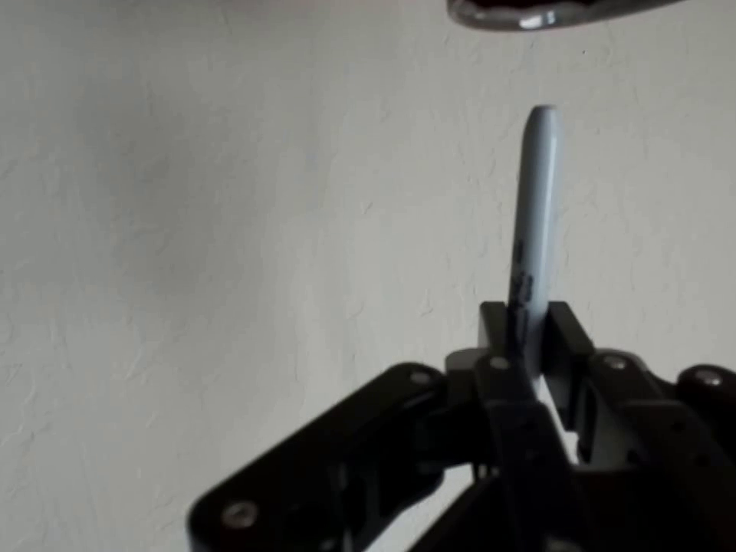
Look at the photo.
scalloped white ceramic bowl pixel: not in view
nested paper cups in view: false
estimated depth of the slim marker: 141 millimeters
